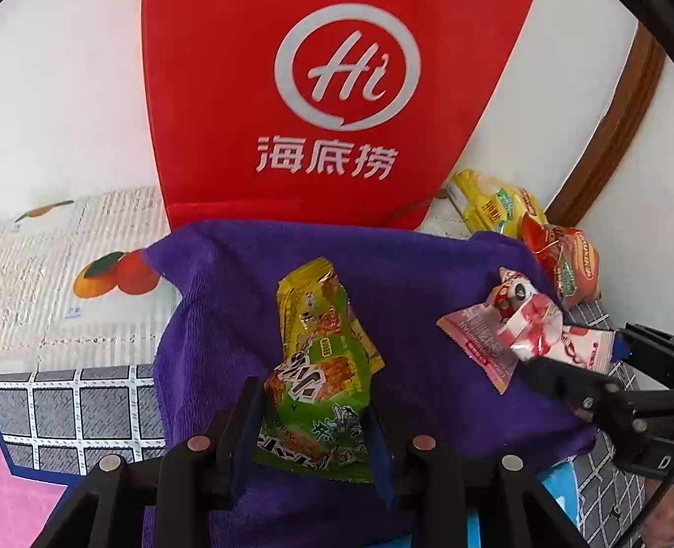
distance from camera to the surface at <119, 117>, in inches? 8.0
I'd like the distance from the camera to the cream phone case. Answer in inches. Cream phone case not visible
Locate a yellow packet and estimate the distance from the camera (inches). <308, 296>, 6.4 inches
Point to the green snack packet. <320, 405>
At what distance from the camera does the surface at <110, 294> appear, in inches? 7.3
